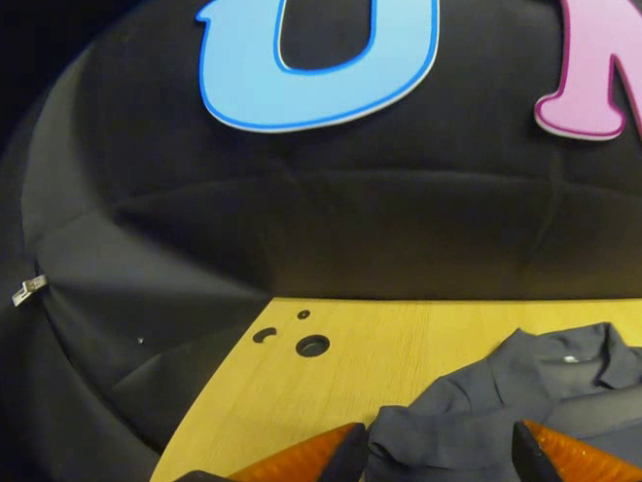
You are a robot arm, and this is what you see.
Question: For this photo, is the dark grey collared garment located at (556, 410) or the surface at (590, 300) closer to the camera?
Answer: The dark grey collared garment located at (556, 410) is closer to the camera.

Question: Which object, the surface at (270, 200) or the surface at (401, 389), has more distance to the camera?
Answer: The surface at (270, 200) lies farther out.

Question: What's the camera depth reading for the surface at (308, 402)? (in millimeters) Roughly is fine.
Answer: Roughly 351 millimetres from the viewpoint.

